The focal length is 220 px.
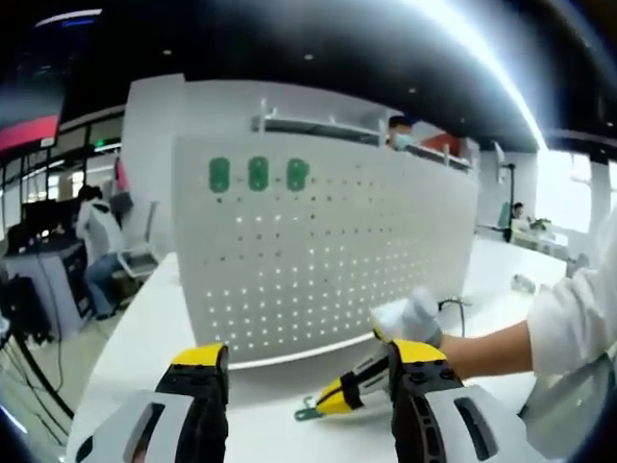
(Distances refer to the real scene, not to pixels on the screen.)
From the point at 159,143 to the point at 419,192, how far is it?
2.685m

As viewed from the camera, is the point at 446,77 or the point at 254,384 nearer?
the point at 254,384

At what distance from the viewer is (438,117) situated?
10.302 feet

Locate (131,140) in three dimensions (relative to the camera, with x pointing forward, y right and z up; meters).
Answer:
(1.816, -2.059, 1.104)

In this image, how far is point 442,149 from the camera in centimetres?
367.6

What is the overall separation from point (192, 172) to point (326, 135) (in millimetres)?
2765

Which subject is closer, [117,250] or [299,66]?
[117,250]

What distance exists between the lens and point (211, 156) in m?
0.251

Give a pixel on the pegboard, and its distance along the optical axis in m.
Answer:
(323,258), 0.340 m

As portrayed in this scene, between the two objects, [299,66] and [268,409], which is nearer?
[268,409]

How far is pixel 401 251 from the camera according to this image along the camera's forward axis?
40.5 centimetres

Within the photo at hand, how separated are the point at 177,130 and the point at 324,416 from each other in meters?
2.833

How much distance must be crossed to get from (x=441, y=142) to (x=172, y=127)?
15.087ft

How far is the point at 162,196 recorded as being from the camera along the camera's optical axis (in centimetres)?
212.8

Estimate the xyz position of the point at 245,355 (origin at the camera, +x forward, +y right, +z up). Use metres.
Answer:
(0.321, -0.106, -0.207)

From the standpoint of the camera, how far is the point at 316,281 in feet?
1.125

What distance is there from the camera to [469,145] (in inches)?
148.64

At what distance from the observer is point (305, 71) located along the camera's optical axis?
2.244 meters
